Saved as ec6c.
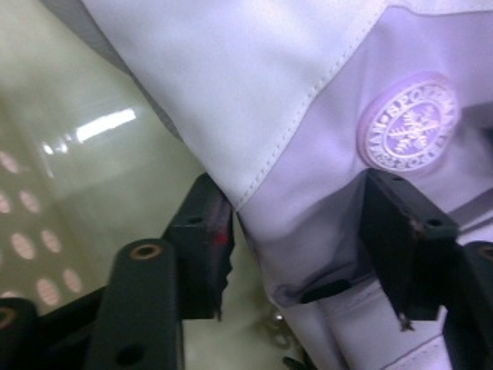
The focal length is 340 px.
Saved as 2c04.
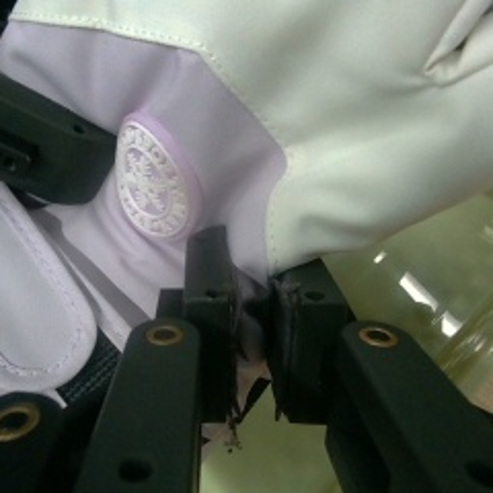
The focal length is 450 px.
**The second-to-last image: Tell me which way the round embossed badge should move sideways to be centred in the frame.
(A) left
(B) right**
A

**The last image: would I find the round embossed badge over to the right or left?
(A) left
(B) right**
A

